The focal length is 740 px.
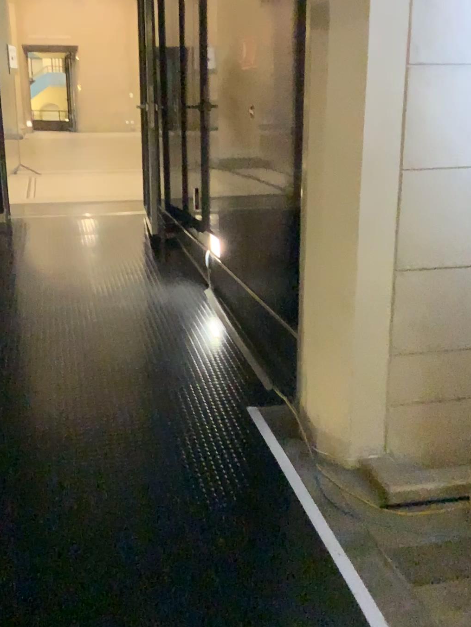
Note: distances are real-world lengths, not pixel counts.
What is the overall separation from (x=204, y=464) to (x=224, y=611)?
30.8 inches

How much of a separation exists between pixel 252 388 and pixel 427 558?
4.23 feet

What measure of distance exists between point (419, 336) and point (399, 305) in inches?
6.6

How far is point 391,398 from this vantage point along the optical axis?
3168 millimetres

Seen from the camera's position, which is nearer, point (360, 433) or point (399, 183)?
point (399, 183)

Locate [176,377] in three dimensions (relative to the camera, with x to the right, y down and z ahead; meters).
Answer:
(-0.30, 0.32, 3.70)

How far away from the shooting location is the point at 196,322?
4503mm

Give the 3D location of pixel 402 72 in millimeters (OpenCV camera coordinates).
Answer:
(629, -910, 2762)

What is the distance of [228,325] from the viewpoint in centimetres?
441

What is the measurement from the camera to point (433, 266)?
9.91 ft

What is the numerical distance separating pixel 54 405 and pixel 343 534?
1444 millimetres

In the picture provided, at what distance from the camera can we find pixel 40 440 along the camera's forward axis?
10.1ft

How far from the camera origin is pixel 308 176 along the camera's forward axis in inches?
117

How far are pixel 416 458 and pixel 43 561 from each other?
5.36 feet

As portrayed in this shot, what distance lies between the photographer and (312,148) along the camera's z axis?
2.92 m

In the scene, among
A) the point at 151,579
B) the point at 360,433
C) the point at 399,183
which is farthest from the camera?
the point at 360,433

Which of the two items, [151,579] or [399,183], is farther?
[399,183]

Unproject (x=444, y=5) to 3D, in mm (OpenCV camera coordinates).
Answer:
(780, -1149, 2732)

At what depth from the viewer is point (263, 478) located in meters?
2.85

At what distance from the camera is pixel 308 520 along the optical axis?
257 centimetres

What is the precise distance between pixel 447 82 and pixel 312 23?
1.86 feet

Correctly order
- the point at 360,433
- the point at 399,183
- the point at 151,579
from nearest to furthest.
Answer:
the point at 151,579, the point at 399,183, the point at 360,433
